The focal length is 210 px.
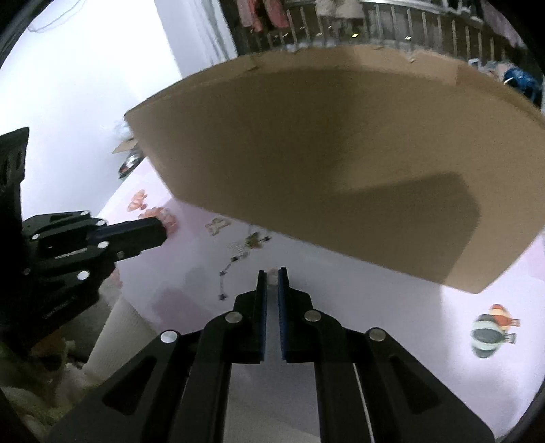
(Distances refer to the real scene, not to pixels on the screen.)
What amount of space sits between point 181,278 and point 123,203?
0.675 ft

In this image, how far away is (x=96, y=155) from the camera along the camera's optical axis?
1.016 m

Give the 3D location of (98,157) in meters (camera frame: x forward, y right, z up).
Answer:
(1.033, -1.190, 0.470)

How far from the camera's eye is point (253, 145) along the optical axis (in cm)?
9.4

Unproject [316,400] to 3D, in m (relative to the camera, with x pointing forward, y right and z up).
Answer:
(0.080, 0.025, -0.092)

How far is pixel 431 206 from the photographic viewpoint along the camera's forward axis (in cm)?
6.6

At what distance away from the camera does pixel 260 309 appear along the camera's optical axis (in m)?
0.086

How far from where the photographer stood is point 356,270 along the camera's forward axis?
0.123 meters

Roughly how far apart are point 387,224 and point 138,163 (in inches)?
51.28

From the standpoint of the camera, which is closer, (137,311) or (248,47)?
(137,311)

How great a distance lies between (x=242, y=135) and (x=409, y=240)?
0.097 meters

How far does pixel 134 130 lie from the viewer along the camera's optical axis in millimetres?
146

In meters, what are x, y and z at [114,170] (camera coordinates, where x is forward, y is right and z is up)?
(1.182, -1.126, 0.401)

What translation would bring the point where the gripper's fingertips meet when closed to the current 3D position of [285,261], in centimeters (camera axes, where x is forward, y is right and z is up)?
(1.1, 0.9, 1.2)

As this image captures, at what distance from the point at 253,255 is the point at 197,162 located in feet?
0.252

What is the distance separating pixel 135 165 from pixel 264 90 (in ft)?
4.146

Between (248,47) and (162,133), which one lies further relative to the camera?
(248,47)

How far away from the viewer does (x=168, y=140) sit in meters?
0.129

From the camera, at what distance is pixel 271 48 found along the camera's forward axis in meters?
1.681

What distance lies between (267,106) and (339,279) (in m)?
0.104

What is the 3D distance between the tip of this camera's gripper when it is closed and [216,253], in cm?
5.4

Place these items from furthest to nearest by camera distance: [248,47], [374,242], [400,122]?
[248,47], [374,242], [400,122]

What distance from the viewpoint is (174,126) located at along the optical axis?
11.1 centimetres

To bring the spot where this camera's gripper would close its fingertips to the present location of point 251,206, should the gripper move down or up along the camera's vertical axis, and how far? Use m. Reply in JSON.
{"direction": "up", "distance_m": 0.050}

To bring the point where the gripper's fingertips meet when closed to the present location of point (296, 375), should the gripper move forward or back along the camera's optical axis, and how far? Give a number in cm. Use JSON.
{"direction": "back", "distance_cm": 3.7}

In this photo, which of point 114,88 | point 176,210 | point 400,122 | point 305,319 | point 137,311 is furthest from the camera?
point 114,88

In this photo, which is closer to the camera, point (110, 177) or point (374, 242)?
point (374, 242)
